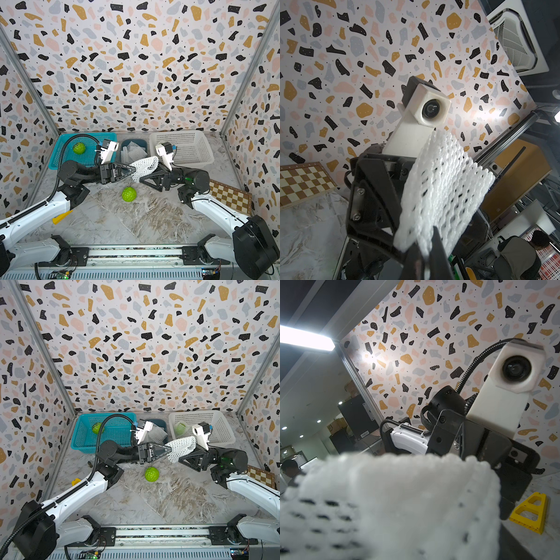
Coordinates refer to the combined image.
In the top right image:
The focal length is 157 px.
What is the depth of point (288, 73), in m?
0.543
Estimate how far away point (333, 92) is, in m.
0.592
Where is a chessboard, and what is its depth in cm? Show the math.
Location: (290, 184)
Edge pixels: (281, 165), (296, 204)
Apparent span = √((296 - 281)² + (204 - 165)²) = 42 px
True span ≈ 12.7 cm
Depth = focal length × true span / apparent span = 157 × 12.7 / 42 = 47.5 cm
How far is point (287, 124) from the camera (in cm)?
58.1
